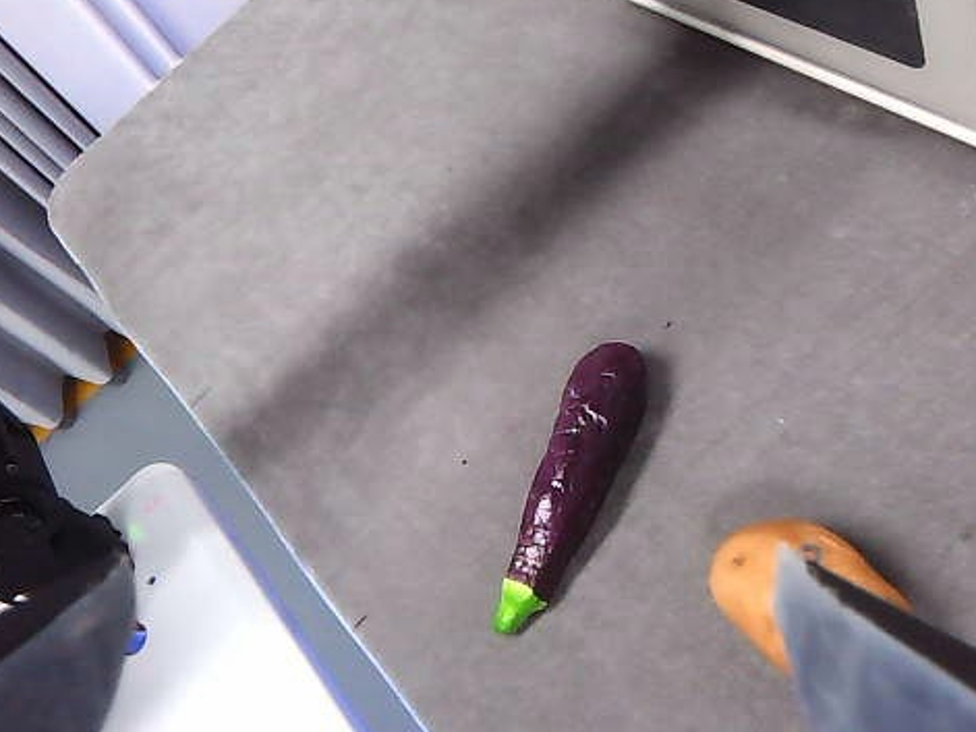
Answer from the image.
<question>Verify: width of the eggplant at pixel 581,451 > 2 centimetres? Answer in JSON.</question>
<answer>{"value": true}</answer>
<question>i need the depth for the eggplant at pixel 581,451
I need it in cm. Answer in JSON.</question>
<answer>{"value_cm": 48.9}</answer>
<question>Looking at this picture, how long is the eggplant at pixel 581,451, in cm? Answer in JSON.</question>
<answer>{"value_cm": 16.2}</answer>
